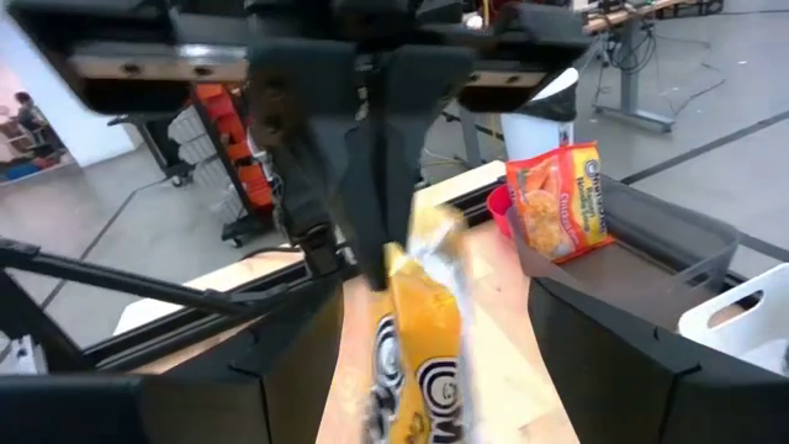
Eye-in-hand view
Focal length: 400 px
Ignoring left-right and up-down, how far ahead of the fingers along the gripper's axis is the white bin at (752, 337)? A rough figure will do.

18 centimeters ahead.

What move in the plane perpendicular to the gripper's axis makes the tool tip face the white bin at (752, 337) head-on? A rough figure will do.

Go 29 centimeters right and 15 centimeters down.

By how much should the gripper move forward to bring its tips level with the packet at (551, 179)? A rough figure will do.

Roughly 35 centimeters.

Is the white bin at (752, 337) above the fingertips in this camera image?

No.

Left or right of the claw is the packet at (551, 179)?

Right for the packet at (551, 179).

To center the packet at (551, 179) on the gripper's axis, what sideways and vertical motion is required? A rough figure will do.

It's 17 centimeters right and 6 centimeters down.

